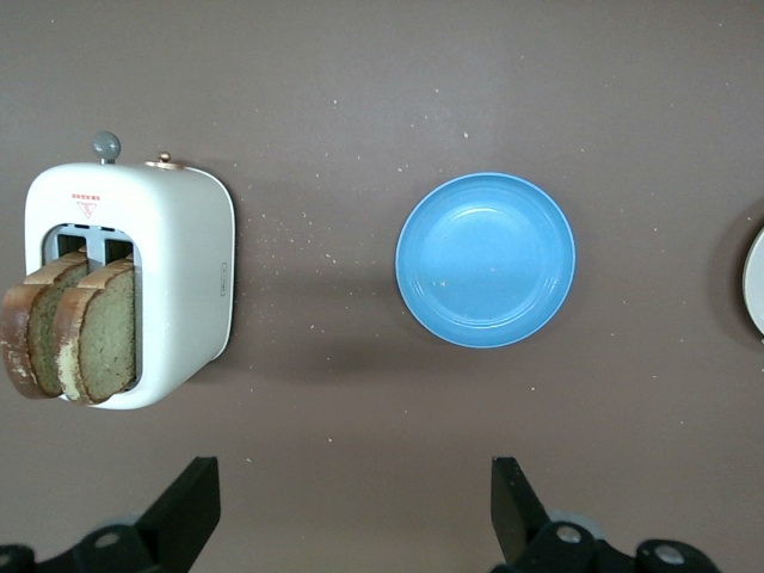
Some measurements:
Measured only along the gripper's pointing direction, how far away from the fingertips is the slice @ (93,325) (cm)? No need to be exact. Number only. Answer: 19
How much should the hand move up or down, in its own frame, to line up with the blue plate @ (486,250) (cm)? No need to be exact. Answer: up 8
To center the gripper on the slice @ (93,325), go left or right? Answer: left
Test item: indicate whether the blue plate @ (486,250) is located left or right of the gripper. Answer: right
